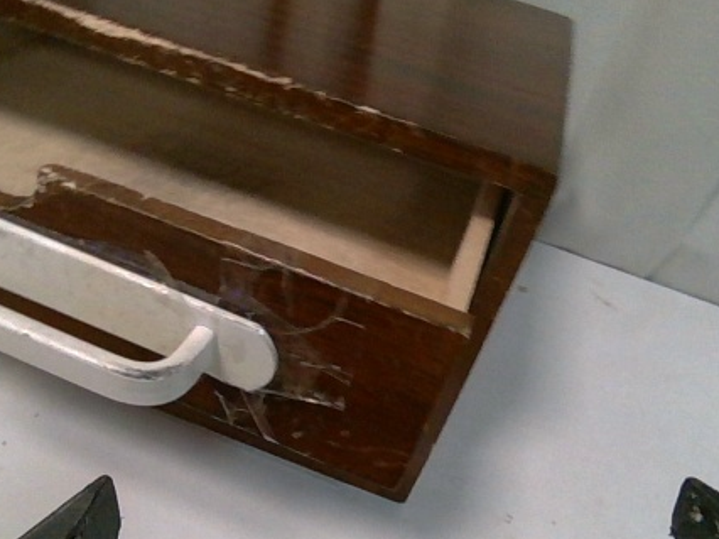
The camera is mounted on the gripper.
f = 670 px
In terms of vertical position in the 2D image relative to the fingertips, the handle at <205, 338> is further up.
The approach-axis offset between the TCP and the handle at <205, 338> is 105 mm.
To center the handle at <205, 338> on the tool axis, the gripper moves 46 mm to the left and 33 mm down.
